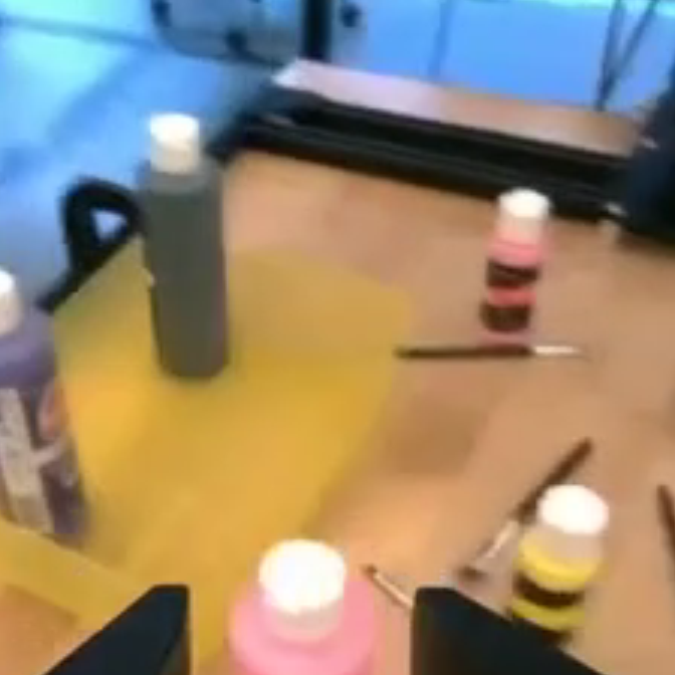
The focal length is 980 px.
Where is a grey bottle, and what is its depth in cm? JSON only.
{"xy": [182, 197], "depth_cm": 53.4}
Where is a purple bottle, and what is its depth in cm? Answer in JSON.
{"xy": [1, 354], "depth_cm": 44.0}
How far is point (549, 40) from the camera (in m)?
2.880
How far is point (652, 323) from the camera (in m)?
0.643
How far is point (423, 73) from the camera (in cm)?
277.1
